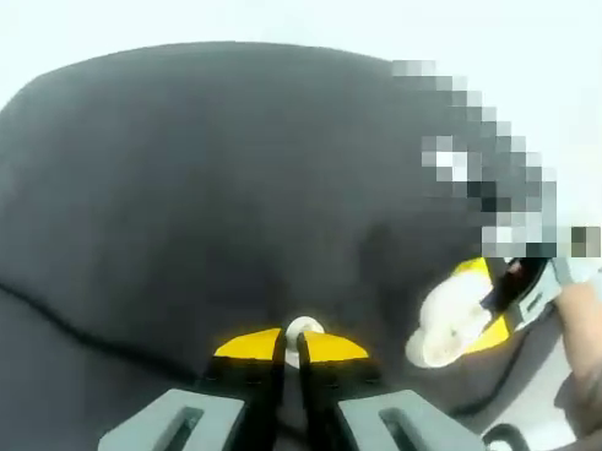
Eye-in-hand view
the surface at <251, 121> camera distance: 246 millimetres
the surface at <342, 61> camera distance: 436 millimetres
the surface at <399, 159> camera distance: 262 millimetres
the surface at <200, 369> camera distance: 116 millimetres
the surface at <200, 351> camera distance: 122 millimetres
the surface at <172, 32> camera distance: 364 millimetres
